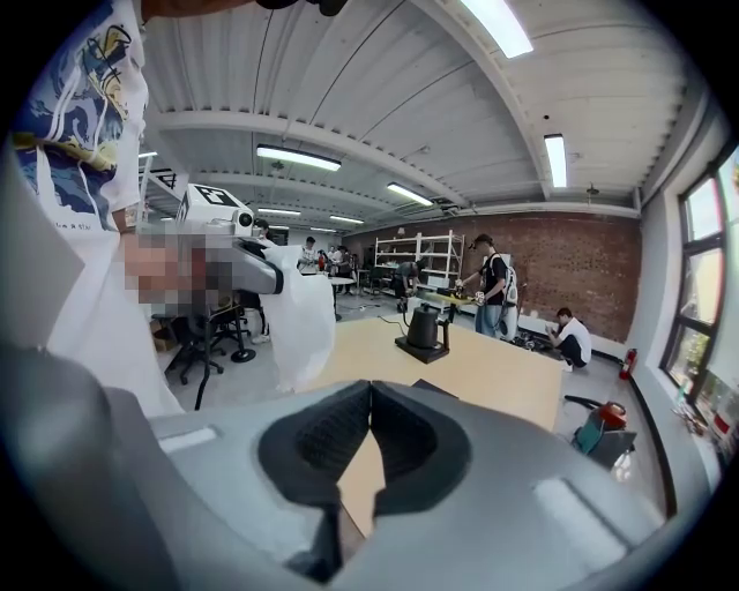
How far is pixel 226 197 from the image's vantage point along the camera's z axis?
0.171 m

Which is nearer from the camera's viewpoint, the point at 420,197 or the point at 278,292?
the point at 278,292

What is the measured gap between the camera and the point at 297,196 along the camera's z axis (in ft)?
13.983

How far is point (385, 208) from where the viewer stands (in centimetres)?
465.9

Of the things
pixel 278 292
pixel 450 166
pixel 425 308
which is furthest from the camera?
pixel 450 166

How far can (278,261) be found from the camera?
14.7cm

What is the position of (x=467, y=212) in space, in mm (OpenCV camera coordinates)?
(2273, -1939, 3622)

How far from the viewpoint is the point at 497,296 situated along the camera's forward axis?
167.4 cm

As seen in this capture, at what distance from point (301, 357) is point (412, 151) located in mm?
3089

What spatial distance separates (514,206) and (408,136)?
98.33 inches

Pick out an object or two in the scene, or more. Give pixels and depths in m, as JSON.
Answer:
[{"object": "counter", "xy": [495, 375], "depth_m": 0.538}, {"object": "kettle", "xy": [424, 328], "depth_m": 0.685}, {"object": "tissue", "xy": [303, 319], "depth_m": 0.151}]

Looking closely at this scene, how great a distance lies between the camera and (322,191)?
3.721 metres

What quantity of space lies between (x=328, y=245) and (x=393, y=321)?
5522 mm

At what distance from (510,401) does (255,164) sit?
4.269 meters

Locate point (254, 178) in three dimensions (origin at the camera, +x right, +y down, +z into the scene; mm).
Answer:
(-2446, -2436, 2846)

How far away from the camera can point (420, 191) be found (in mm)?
3570

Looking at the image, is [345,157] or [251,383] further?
[345,157]

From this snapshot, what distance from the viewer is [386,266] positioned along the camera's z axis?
543.9cm
